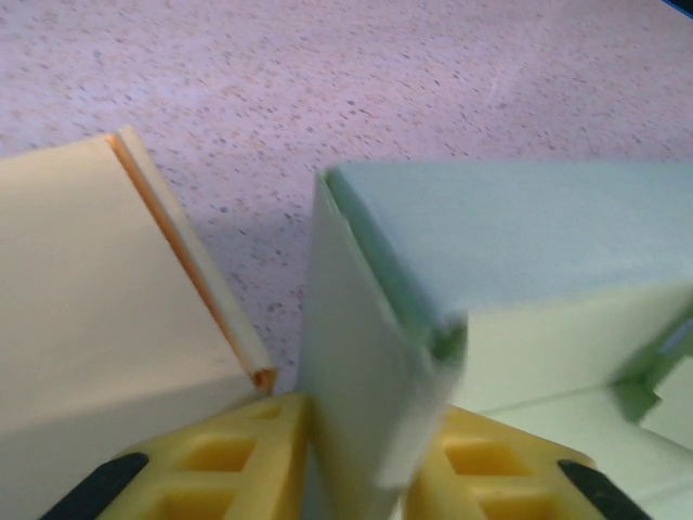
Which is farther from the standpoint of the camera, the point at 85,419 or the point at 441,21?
the point at 441,21

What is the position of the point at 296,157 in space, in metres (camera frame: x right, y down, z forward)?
(-0.025, -0.051, 0.210)

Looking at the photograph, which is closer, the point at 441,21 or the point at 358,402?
the point at 358,402

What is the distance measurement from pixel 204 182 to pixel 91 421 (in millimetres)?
120

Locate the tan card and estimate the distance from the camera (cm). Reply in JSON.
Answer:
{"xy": [87, 303], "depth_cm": 10.3}

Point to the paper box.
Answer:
(521, 249)

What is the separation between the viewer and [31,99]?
195mm

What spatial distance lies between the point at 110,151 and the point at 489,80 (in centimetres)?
25.8

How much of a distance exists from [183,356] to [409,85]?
23.1 cm

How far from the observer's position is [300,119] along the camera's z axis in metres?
0.227

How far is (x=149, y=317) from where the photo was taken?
4.11 inches

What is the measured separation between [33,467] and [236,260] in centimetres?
9.6

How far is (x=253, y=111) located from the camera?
0.223 metres

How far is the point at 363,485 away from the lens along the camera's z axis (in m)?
0.068

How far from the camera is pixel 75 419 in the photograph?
0.089 metres

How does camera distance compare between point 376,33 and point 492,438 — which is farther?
point 376,33

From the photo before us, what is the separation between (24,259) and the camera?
10.6 cm

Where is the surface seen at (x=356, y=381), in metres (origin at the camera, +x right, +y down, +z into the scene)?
(0.002, 0.019, 0.067)

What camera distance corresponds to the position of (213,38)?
0.840ft
